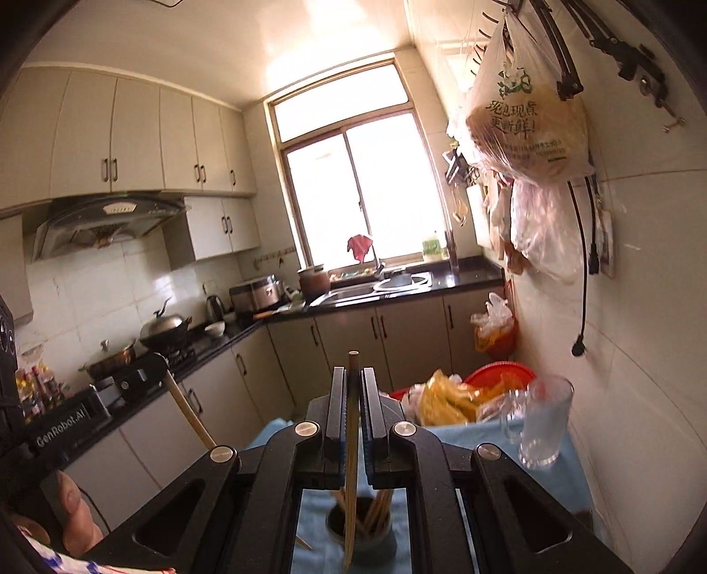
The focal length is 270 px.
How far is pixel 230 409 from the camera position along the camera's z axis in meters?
1.287

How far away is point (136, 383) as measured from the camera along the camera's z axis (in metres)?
0.126

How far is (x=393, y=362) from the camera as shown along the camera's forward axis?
1541mm

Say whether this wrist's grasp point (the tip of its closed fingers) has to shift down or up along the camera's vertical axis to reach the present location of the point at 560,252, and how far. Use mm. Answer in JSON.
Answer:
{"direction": "up", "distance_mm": 150}

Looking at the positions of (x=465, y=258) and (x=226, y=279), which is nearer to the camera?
(x=465, y=258)

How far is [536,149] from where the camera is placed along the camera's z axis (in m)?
0.303

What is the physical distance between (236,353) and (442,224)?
1.612 metres

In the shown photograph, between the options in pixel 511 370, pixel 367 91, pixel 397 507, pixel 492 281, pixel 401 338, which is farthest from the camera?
pixel 367 91

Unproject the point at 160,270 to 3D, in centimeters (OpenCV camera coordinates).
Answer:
(-127.3, -24.1, 150.9)

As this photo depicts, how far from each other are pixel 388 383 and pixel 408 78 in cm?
219.6

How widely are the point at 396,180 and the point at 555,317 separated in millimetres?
1566

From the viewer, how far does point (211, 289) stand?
1.954 meters

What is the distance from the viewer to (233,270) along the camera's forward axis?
2.231 m

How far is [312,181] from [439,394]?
188.1cm

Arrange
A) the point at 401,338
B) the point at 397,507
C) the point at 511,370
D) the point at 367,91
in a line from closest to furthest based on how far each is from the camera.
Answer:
the point at 397,507
the point at 511,370
the point at 401,338
the point at 367,91

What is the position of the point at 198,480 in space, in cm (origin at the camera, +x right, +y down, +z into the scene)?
(-4.0, 4.6, 5.3)

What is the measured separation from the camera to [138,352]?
1257mm

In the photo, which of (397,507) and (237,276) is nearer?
(397,507)

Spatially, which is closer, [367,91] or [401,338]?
[401,338]

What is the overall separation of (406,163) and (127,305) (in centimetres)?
212.4

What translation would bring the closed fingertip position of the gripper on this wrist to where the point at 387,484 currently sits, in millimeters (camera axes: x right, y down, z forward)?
(10, 15, -63)

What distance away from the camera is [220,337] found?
148.7cm

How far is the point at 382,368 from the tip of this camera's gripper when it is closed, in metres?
1.497

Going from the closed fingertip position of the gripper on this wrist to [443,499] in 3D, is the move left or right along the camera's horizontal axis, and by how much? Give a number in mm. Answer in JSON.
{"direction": "right", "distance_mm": 21}

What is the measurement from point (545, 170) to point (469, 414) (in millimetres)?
712

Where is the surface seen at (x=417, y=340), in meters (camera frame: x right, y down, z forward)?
(0.378, 0.191, 1.456)

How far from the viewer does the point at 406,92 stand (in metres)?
1.584
